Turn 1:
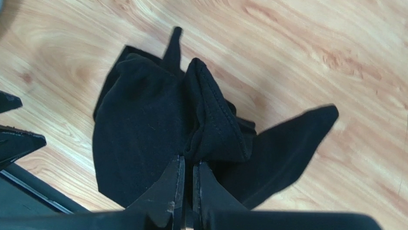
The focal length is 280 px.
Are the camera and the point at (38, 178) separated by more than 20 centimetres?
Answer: yes
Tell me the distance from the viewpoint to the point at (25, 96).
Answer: 38.5 centimetres
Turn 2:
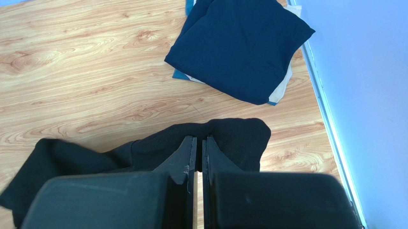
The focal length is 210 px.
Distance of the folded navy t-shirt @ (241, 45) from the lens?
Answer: 39.7 centimetres
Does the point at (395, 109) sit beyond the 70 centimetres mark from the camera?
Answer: no
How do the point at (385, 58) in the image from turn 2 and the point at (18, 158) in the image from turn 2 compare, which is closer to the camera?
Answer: the point at (385, 58) in the image from turn 2
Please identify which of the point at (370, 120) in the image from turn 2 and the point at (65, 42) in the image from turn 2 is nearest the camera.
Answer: the point at (370, 120) in the image from turn 2
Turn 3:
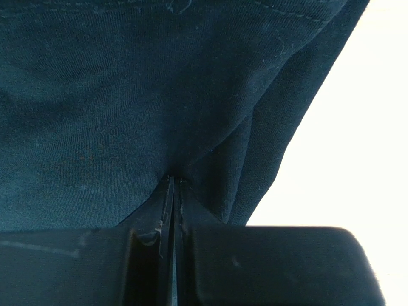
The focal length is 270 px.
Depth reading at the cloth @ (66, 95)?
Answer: 11.7 centimetres
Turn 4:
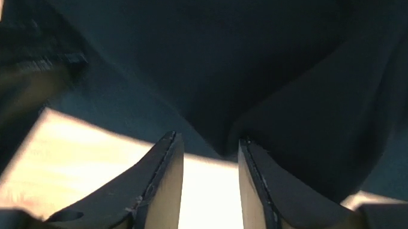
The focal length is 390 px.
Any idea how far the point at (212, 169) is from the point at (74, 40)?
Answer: 12.1 centimetres
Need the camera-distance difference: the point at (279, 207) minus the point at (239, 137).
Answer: -5.9 centimetres
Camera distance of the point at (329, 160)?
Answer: 14.6 centimetres
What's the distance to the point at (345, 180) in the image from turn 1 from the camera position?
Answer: 39.2 centimetres
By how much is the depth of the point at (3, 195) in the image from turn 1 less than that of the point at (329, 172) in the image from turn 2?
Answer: 6.4 centimetres
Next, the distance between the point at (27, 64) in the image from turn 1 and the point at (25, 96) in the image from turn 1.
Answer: 4.4 centimetres
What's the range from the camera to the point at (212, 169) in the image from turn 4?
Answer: 25.5 centimetres
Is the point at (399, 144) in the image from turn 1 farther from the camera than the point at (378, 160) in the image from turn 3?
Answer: yes
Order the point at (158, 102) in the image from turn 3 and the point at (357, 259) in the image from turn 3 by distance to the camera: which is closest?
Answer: the point at (357, 259) in the image from turn 3
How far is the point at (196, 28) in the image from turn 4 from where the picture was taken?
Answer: 15.2 centimetres
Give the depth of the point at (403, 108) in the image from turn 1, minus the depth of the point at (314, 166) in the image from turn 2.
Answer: -6.3 centimetres
